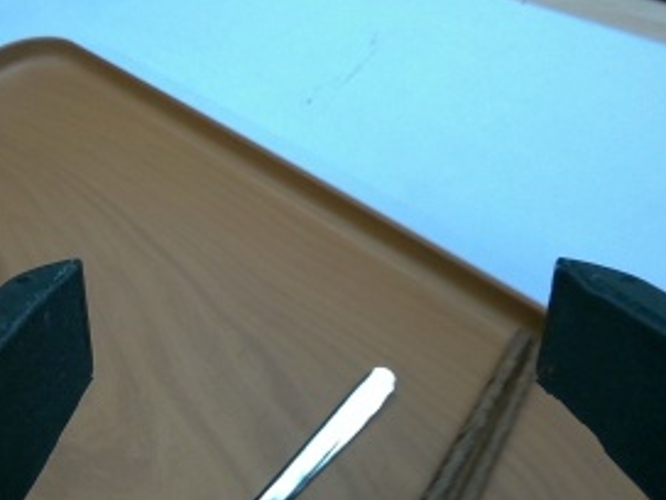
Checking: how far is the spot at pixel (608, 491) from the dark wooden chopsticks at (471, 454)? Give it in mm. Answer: About 39 mm.
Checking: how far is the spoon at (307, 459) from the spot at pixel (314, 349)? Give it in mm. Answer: About 39 mm.
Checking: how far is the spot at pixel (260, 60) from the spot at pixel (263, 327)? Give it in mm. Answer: About 183 mm.
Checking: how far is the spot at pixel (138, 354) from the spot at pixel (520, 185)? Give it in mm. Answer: About 180 mm.
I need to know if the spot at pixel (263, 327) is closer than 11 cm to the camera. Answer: No.
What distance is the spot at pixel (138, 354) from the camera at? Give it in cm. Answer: Close to 18.5 cm.
